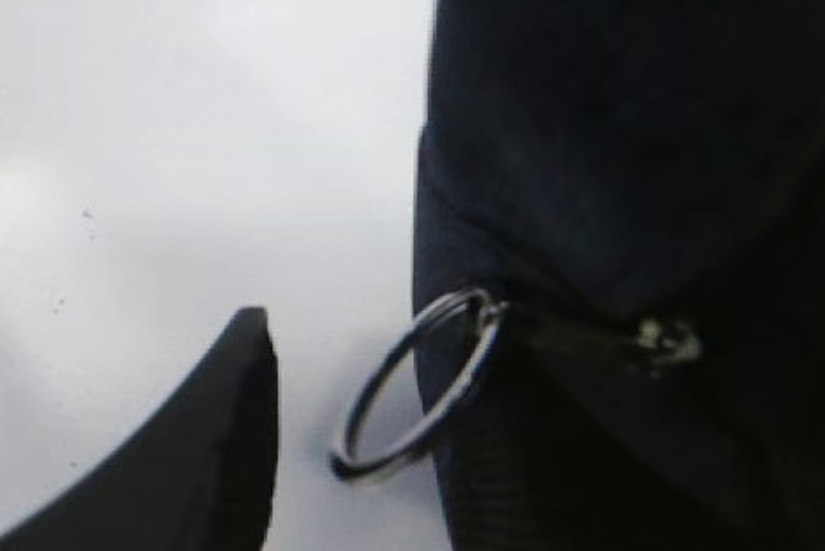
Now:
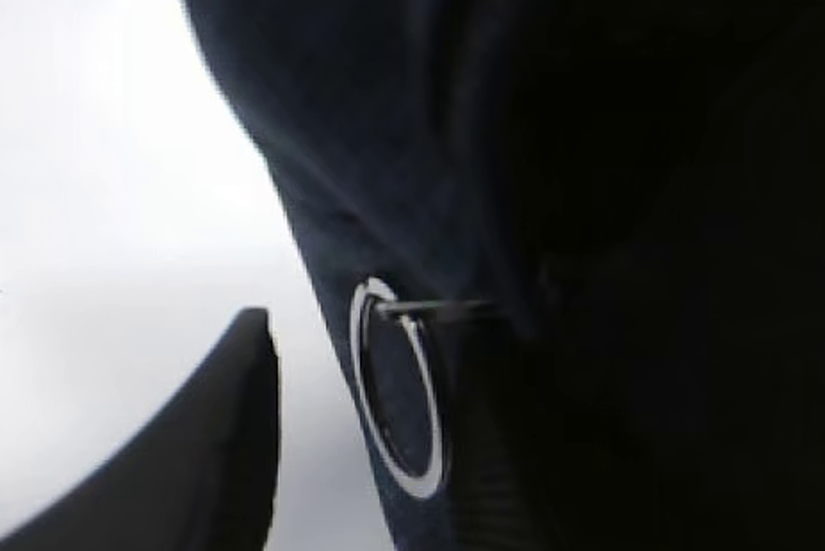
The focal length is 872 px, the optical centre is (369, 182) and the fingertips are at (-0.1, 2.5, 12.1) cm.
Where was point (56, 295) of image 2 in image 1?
[146, 228]
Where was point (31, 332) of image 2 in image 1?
[119, 261]
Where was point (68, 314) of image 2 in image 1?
[158, 249]
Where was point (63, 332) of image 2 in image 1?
[151, 265]
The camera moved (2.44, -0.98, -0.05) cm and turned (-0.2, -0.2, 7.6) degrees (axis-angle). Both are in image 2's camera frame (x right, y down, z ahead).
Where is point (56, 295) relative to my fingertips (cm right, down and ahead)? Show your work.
In image 1: (146, 228)
Lens distortion: small
With the camera's turn undone = (146, 228) rotated by (0.2, 0.2, -7.6) degrees = (157, 254)
Shift in x = 157 - 56 = 101 px
Pixels from centre = 157 - 369 = -212 px
Depth = (focal length * move right - pixels from centre * move ahead) / shift = (872 * 2.44 - (-212) * (-0.05)) / 101 = (2127.68 - 10.6) / 101 = 2117.08 / 101 = 21.0 cm
Right of the camera = (x - centre x) * depth / focal length = (56 - 369) * 21.0 / 872 = -7.5 cm
Down from the camera = (y - centre y) * depth / focal length = (295 - 182) * 21.0 / 872 = 2.7 cm
Offset = (right, down, depth) - fingertips = (-7.5, 2.7, 21.0) - (-0.1, 2.5, 12.1) = (-7.4, 0.2, 8.9) cm
Between the fingers? no
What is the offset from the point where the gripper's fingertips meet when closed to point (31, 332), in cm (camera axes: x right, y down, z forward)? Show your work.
In image 1: (119, 261)
Lens distortion: small
With the camera's turn undone = (119, 261) rotated by (0.2, 0.2, -7.6) degrees = (135, 290)
Shift in x = 135 - 31 = 104 px
Pixels from centre = 135 - 369 = -234 px
Depth = (focal length * move right - pixels from centre * move ahead) / shift = (872 * 2.44 - (-234) * (-0.05)) / 104 = (2127.68 - 11.7) / 104 = 2115.98 / 104 = 20.3 cm
Right of the camera = (x - centre x) * depth / focal length = (31 - 369) * 20.3 / 872 = -7.9 cm
Down from the camera = (y - centre y) * depth / focal length = (332 - 182) * 20.3 / 872 = 3.5 cm
Offset = (right, down, depth) - fingertips = (-7.9, 3.5, 20.3) - (-0.1, 2.5, 12.1) = (-7.8, 1.0, 8.2) cm
Between the fingers? no
